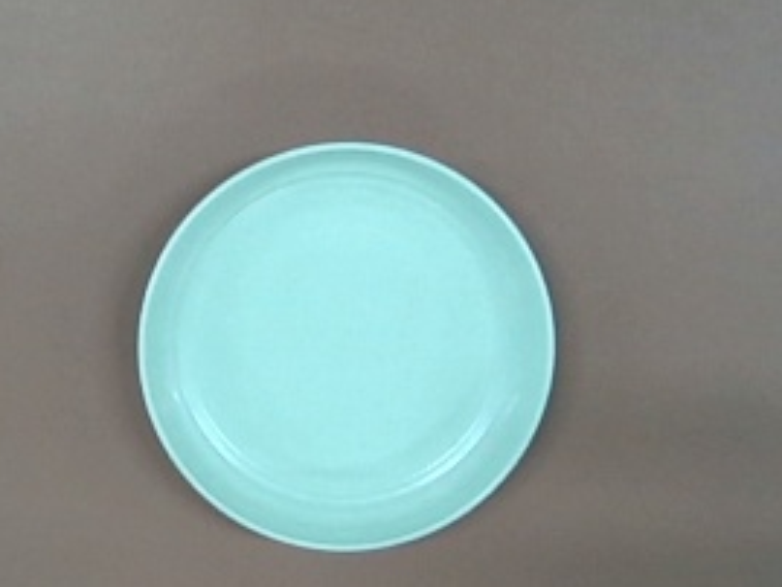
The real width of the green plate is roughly 20 centimetres.
